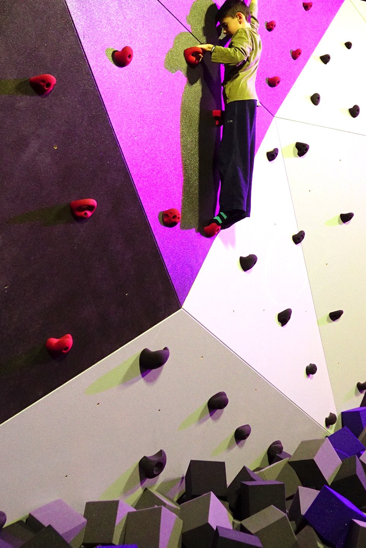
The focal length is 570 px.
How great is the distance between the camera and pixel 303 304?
3113 millimetres

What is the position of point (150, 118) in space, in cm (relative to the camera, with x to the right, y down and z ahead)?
(-14, -67, 240)

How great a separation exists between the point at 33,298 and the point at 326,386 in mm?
1834

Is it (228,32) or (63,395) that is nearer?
(63,395)

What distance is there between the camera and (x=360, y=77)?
135 inches

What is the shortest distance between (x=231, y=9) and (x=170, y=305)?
1.44m

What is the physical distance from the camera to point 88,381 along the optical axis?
88.0 inches

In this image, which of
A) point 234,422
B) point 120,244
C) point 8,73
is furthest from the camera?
point 234,422

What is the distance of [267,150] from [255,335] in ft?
3.15

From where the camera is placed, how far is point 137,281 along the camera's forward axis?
7.78 ft

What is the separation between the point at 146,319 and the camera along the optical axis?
94.7 inches

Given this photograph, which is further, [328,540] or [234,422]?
[234,422]

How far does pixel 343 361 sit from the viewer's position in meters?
3.33

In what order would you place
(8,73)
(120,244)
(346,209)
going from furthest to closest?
1. (346,209)
2. (120,244)
3. (8,73)

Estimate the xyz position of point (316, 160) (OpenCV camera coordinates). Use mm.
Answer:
(758, -648, 3181)

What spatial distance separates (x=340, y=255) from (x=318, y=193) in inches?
15.7

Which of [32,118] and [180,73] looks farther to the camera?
[180,73]

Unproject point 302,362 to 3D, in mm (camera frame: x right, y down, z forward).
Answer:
(635, 462, 3092)

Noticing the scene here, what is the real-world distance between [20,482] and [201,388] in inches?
34.3

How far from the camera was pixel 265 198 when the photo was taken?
2928 mm

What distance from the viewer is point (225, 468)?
8.41 feet

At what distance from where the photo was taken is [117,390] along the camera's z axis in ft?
7.62

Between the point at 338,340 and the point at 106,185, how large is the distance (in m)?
1.75
